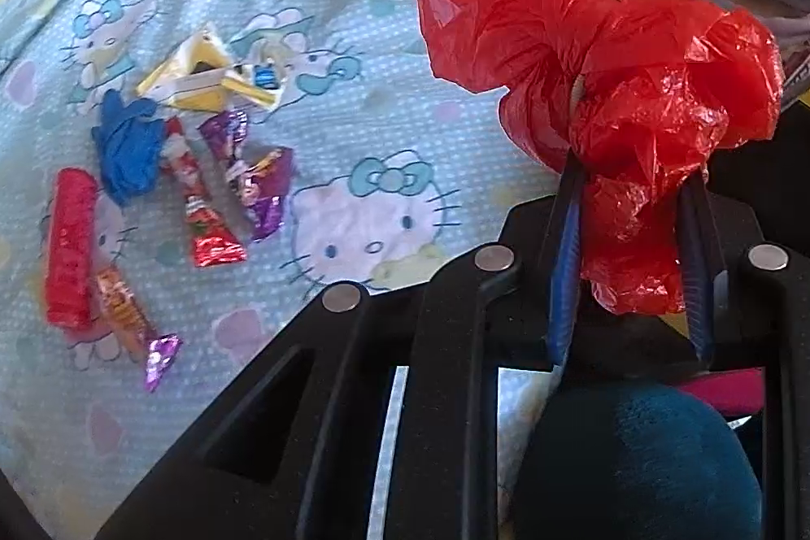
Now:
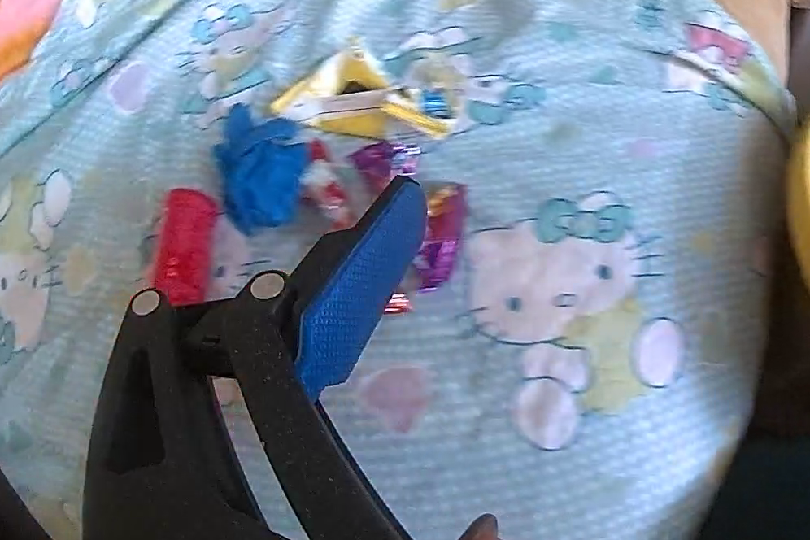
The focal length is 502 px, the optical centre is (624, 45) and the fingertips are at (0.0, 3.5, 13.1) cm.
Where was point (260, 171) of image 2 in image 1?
[126, 146]
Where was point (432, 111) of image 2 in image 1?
[262, 84]
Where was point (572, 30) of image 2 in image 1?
[391, 5]
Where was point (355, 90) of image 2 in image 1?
[203, 69]
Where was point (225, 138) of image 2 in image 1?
[100, 121]
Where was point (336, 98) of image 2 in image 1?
[188, 78]
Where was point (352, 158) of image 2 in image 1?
[200, 131]
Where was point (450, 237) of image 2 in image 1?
[277, 195]
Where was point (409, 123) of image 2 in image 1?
[244, 95]
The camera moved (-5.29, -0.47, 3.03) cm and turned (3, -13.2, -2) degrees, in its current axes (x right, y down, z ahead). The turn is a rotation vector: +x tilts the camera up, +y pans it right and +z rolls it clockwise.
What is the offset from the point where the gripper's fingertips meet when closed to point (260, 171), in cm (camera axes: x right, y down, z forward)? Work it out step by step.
In image 1: (126, 146)
Lens distortion: too large to triangulate
Estimated depth: about 19.1 cm
Right of the camera: about -17.7 cm
Down from the camera: about 6.2 cm
Offset = (right, down, depth) - fingertips = (-17.7, 6.2, 19.1) - (0.0, 3.5, 13.1) = (-17.7, 2.7, 6.0) cm
Would closing now pinch that exact spot? no
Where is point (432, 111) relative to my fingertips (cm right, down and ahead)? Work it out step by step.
In image 1: (262, 84)
Lens distortion: too large to triangulate
Estimated depth: about 25.2 cm
Right of the camera: about -10.2 cm
Down from the camera: about 3.5 cm
Offset = (right, down, depth) - fingertips = (-10.2, 3.5, 25.2) - (0.0, 3.5, 13.1) = (-10.2, 0.0, 12.1) cm
Would closing now pinch that exact spot? no
